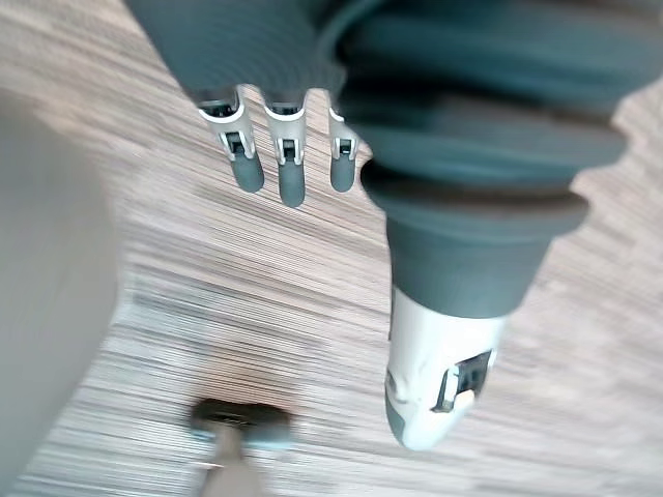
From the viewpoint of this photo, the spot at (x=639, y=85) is 3 inches away.
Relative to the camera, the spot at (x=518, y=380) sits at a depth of 29 inches.
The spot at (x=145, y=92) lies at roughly 19 inches from the camera.
